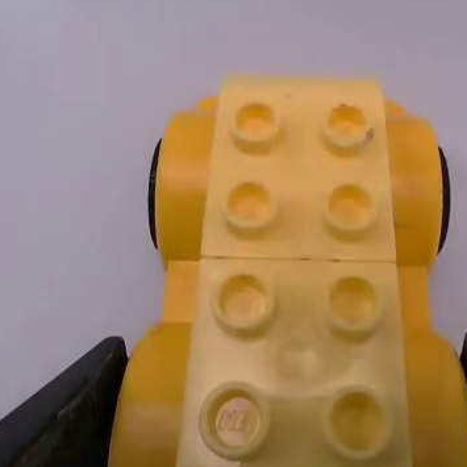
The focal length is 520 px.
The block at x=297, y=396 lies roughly 2 centimetres from the fingertips.
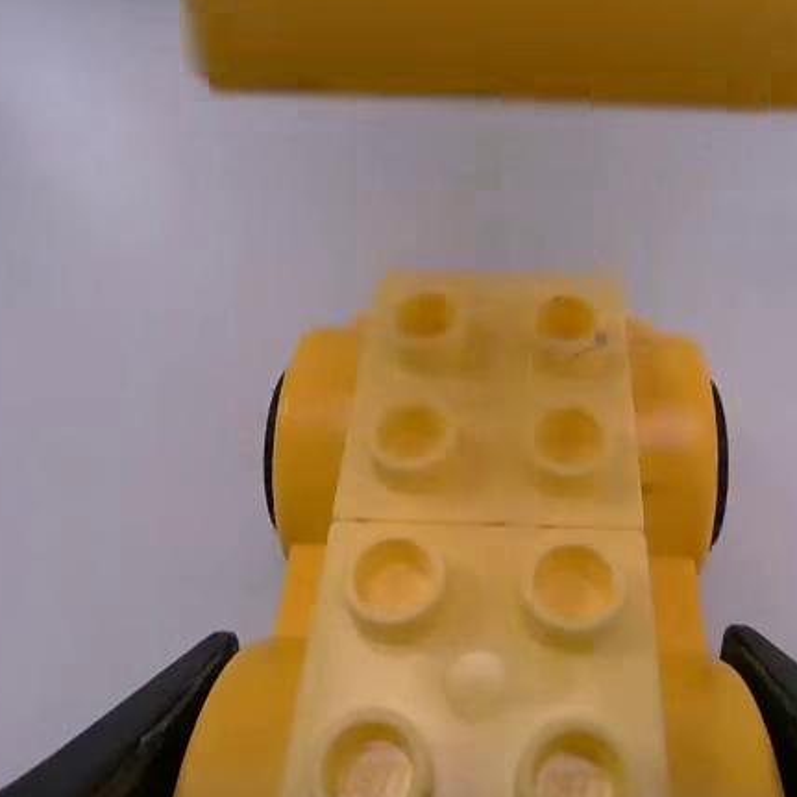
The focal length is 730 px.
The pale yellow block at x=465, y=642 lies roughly 3 centimetres from the fingertips.
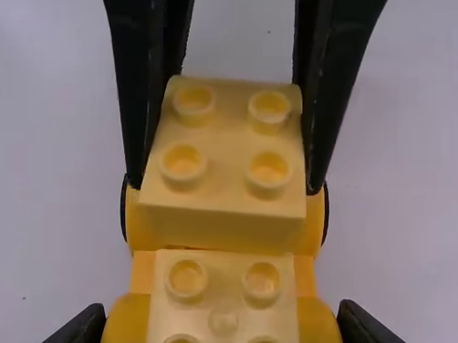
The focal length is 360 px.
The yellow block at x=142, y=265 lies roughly 3 centimetres from the fingertips.
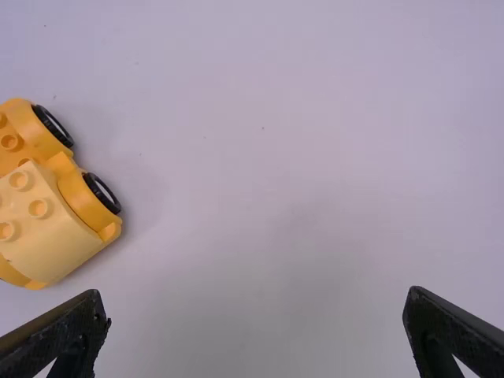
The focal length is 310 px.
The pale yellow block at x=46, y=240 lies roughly 10 centimetres from the fingertips.
